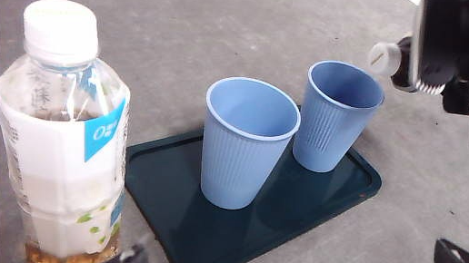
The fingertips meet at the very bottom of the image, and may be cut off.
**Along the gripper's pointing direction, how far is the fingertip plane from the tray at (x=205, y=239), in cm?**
Close to 21.4 centimeters.

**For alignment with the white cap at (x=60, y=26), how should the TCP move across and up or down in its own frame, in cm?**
The alignment correction needed for the white cap at (x=60, y=26) in gripper coordinates is 10.3 centimeters to the left and 6.0 centimeters up.

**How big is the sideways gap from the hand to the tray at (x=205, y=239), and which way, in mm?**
Roughly 78 millimeters to the left for the tray at (x=205, y=239).

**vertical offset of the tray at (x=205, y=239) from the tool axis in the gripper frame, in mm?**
The up/down move of the end effector in its own frame that lines it up with the tray at (x=205, y=239) is 130 millimeters down.

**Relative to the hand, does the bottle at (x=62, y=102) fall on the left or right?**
Should be left.

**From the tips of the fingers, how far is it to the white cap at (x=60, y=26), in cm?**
It's 14.8 centimeters.

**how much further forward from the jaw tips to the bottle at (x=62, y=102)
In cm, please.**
Estimated 9.1 centimeters.

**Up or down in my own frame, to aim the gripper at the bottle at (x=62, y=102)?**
In the gripper's own frame, the vertical direction toward the bottle at (x=62, y=102) is up.

